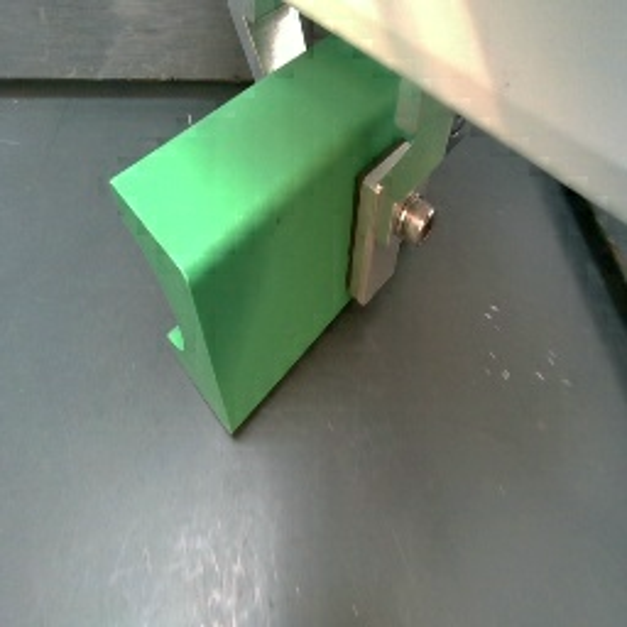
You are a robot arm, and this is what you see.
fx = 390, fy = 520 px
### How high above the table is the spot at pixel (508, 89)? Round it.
about 9 centimetres

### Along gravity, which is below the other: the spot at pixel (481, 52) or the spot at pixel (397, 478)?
the spot at pixel (397, 478)

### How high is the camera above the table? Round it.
about 12 centimetres

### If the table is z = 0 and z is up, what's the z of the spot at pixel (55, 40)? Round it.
about 2 centimetres

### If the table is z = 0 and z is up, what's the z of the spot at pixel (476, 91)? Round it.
about 9 centimetres

